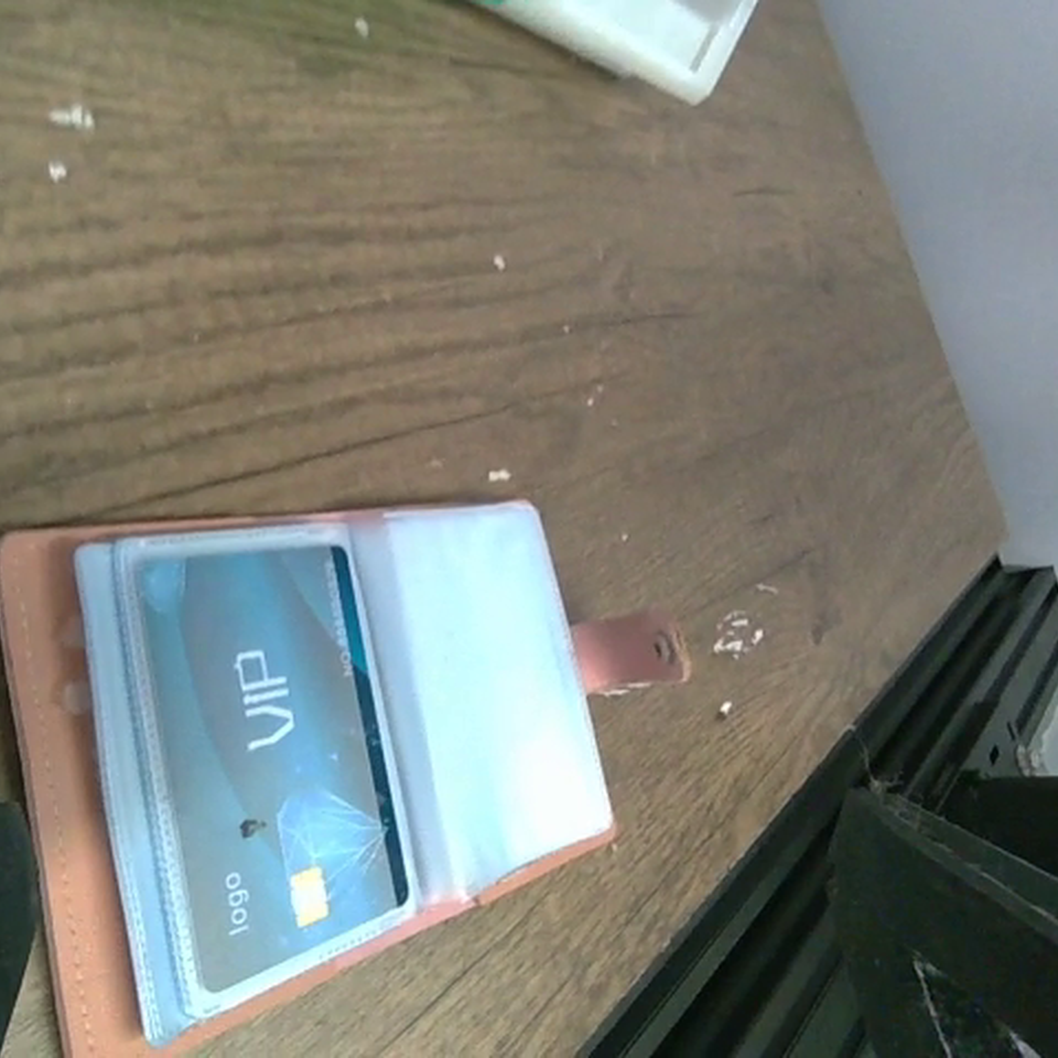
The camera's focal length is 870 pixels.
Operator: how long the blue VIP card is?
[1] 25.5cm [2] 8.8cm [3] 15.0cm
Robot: 2
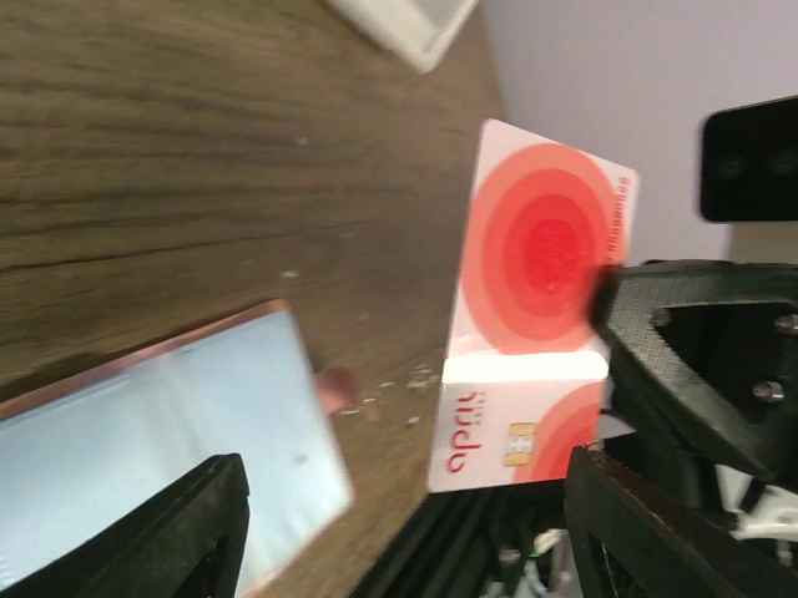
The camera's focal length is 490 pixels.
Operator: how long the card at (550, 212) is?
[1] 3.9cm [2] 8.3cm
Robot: 2
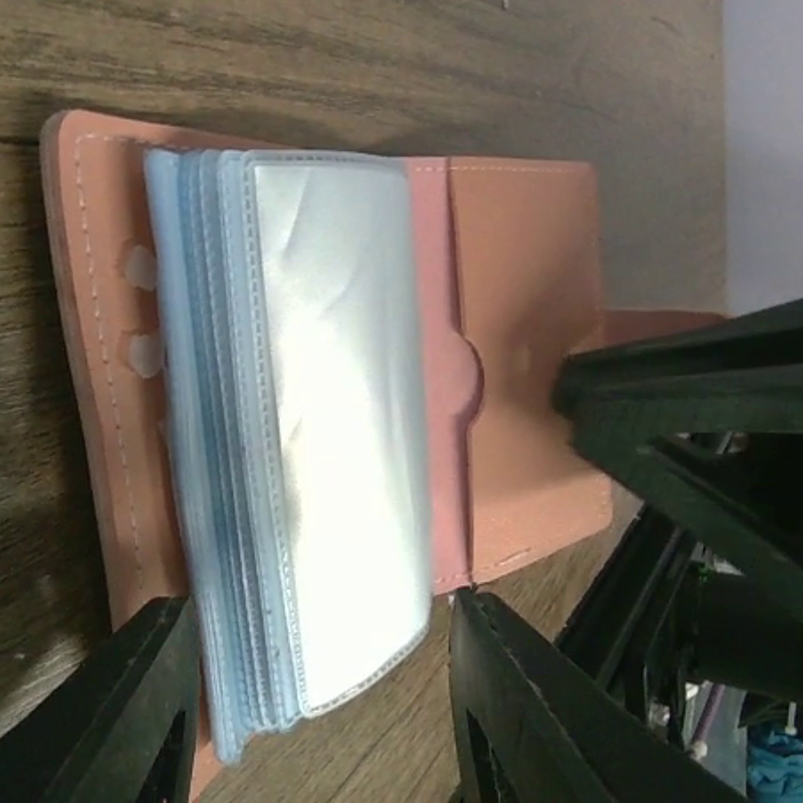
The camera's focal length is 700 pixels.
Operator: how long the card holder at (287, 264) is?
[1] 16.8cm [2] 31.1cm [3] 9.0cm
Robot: 3
